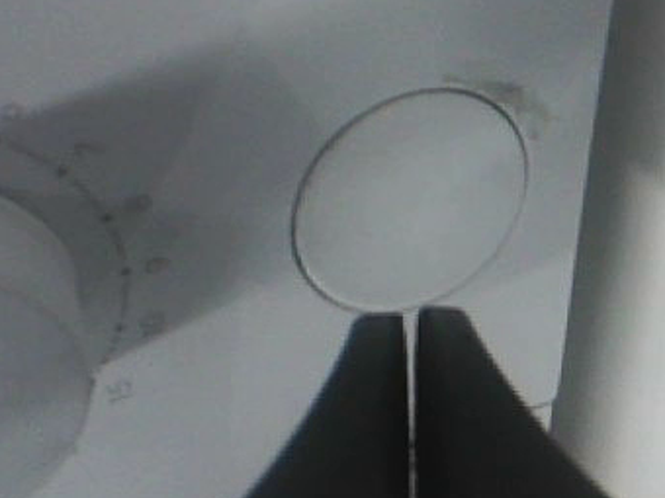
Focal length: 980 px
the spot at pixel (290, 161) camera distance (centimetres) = 12.1
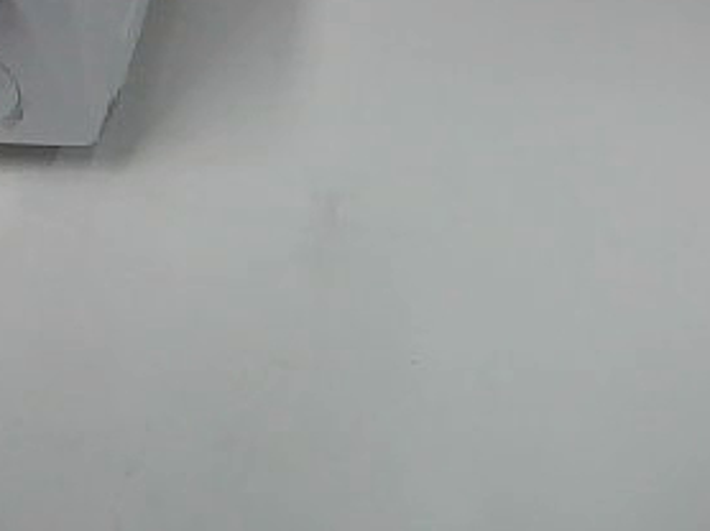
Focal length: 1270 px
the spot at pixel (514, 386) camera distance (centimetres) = 45.6
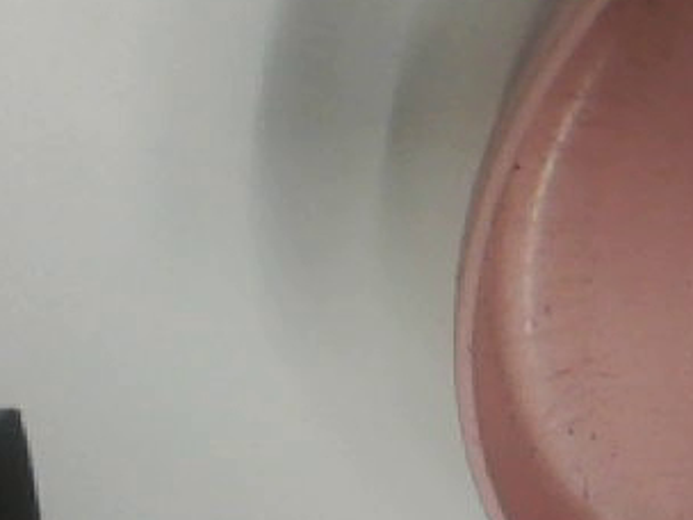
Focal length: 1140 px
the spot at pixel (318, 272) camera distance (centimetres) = 22.0
